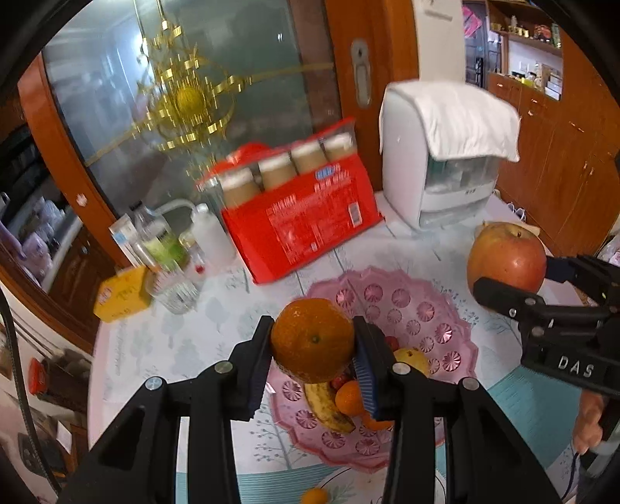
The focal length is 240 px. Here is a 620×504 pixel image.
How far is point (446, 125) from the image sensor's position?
27.3cm

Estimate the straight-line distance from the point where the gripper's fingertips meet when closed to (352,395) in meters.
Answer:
0.163

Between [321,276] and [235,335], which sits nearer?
[235,335]

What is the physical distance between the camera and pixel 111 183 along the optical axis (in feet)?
1.317

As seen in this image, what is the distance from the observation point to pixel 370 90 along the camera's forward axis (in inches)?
15.90

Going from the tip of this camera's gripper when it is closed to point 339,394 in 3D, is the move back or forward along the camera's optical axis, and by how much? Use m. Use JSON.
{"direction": "forward", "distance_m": 0.113}

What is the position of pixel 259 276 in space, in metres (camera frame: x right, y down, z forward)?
(-0.088, 0.024, 0.422)

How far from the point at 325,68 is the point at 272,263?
16.20 inches

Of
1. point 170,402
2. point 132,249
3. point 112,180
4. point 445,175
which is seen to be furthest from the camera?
point 132,249

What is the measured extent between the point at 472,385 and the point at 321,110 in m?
0.542

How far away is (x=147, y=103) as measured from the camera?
1.040 ft

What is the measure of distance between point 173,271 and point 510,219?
84.9 cm

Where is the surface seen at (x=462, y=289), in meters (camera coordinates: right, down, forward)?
(0.280, 0.048, 0.368)

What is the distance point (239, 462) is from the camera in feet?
0.803

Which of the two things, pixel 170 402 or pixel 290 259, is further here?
pixel 290 259

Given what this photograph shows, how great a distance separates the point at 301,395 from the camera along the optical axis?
0.275m

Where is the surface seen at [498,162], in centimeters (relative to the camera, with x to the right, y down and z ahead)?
(41.6, -22.0, 36.1)

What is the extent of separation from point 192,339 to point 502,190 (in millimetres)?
2361

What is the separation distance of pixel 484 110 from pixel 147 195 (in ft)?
2.442

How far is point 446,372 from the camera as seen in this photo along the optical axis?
0.255m

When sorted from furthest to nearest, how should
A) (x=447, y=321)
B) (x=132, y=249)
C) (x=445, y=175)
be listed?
(x=132, y=249) > (x=445, y=175) > (x=447, y=321)

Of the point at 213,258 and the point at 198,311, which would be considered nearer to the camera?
the point at 198,311

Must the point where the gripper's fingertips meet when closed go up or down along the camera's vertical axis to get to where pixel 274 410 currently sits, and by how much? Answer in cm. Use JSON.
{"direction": "down", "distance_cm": 13.8}

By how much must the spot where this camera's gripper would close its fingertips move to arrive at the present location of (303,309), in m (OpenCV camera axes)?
(-0.002, -0.014, -0.028)

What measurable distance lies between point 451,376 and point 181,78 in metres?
0.666

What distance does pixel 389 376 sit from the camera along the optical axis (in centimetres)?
7.5

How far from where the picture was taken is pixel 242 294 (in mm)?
441
